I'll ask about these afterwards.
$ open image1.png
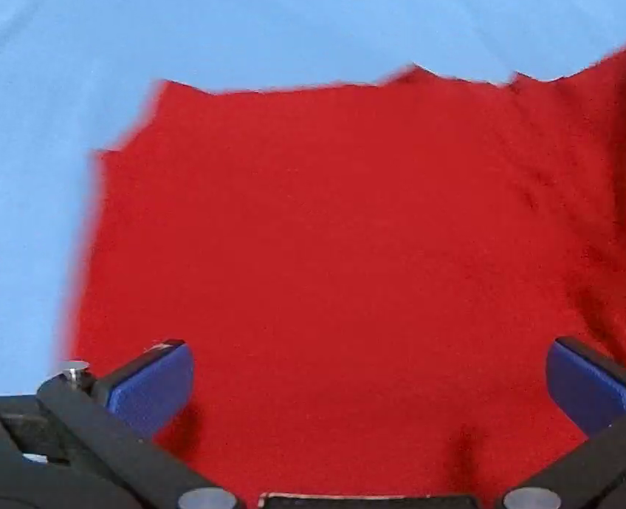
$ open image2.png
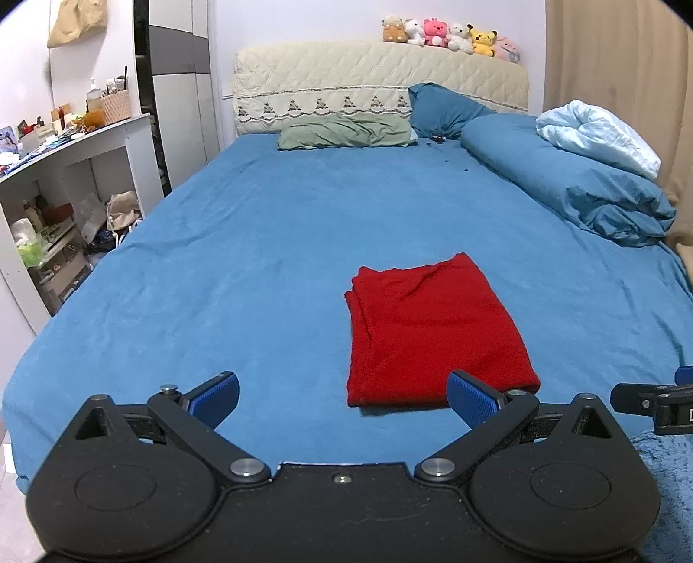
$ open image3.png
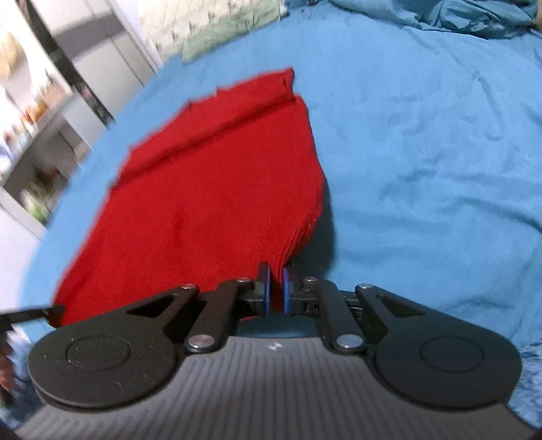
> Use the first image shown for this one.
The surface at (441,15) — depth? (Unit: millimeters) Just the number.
432
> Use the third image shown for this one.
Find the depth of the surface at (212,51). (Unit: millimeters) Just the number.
1208
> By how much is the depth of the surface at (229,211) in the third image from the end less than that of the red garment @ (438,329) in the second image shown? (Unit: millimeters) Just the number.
92
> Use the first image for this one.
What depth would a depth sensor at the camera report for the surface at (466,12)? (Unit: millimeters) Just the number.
443
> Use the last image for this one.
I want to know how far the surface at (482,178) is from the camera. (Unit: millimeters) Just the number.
174
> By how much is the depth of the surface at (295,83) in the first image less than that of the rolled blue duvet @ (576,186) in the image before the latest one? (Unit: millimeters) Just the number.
305
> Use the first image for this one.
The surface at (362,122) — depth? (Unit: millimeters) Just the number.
320
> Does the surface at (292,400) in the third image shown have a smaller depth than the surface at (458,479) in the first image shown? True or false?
true
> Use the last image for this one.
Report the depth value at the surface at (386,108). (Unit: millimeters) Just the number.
295
